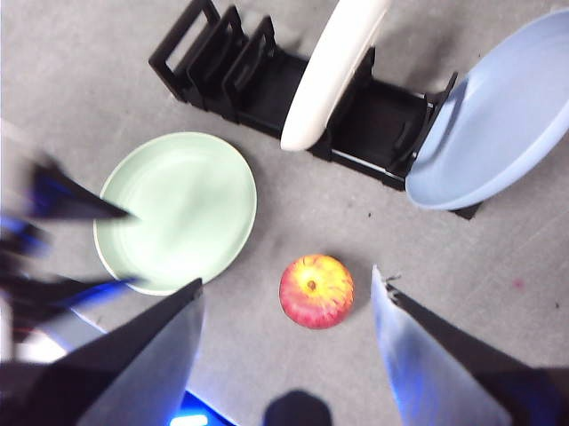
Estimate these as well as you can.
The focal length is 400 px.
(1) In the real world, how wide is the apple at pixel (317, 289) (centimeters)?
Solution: ~6.9 cm
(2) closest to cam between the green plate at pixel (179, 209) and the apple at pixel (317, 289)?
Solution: The apple
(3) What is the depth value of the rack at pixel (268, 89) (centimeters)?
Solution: ~51.7 cm
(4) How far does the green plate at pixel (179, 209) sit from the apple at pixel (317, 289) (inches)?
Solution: ~8.4 in
